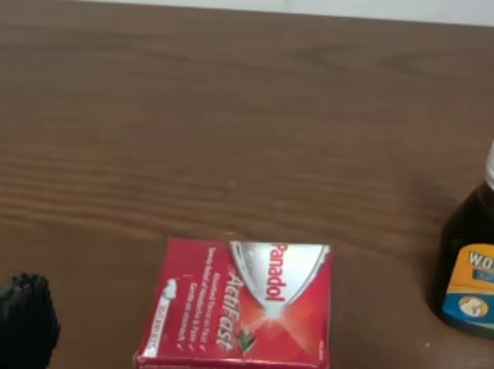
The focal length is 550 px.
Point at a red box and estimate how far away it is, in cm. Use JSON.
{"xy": [235, 347], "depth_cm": 23.8}
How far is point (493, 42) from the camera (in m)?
0.578
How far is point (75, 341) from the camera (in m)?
0.272
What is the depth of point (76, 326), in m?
0.279
